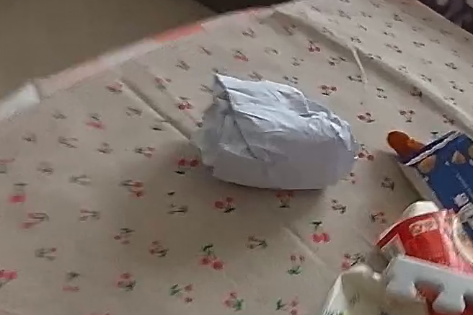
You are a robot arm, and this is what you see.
In image terms, the vertical direction the blue snack box at (471, 184) must move to reach the red-and-white carton at (439, 260) is down.
Which way the red-and-white carton at (439, 260) moves to reach the crumpled pale-blue wad, left or right in the image: left.
Vertical direction in the photo, the crumpled pale-blue wad to the red-and-white carton at (439, 260): down.
Horizontally in the image, the crumpled pale-blue wad is, relative to the blue snack box at (471, 184), to the left.
